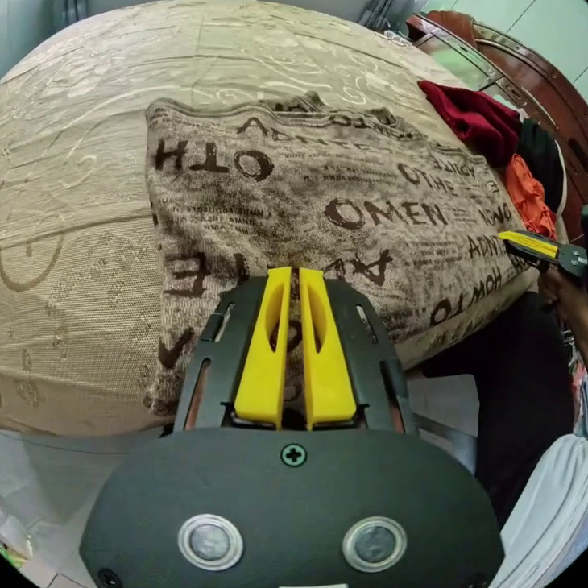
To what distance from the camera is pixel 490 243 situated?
25.8cm

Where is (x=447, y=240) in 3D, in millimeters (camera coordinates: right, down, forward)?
(177, -59, 222)

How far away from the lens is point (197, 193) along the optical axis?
0.160 meters

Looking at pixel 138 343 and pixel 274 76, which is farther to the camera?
pixel 274 76

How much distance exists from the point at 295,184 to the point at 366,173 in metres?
0.089

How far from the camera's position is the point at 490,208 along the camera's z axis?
0.315m

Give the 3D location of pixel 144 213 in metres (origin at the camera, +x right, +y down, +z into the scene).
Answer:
(-0.135, -0.071, 0.171)

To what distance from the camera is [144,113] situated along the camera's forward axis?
0.202 metres

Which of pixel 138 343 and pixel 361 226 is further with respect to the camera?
pixel 361 226

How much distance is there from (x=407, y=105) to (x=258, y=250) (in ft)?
2.102

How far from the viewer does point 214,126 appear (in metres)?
0.182

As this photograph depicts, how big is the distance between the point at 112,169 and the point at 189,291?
182 millimetres

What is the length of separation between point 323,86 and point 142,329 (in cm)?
50.7

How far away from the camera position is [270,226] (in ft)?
0.576

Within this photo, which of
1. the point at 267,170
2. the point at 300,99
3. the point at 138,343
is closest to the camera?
the point at 138,343

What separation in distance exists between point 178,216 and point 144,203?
0.221ft

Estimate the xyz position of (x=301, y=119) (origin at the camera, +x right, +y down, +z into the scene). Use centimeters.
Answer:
(1.0, -24.1, 25.9)

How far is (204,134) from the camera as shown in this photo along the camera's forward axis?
0.173m

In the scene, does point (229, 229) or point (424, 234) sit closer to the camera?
point (229, 229)

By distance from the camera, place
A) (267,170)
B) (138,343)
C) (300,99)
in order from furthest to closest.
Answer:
(300,99) → (267,170) → (138,343)

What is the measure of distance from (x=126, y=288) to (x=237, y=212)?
108 millimetres

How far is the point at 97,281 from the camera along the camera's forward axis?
14.4 centimetres

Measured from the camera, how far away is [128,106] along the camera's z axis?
0.199 metres
